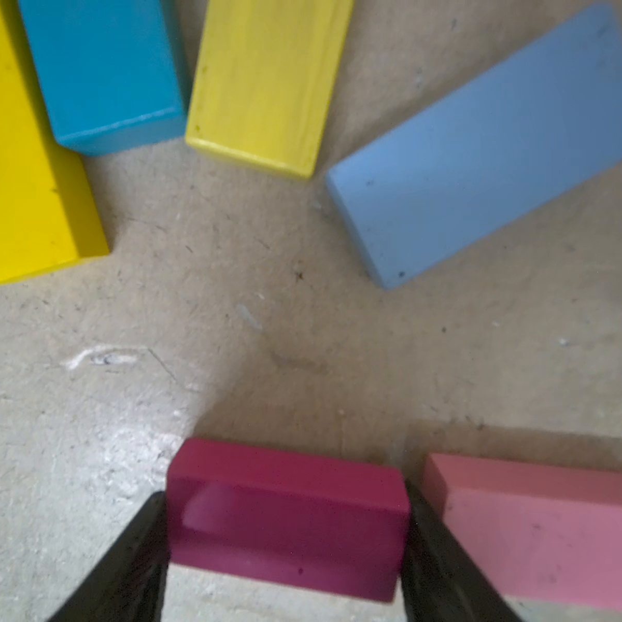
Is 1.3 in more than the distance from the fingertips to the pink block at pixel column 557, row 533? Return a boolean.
false
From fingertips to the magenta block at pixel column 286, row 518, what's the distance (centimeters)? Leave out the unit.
1.0
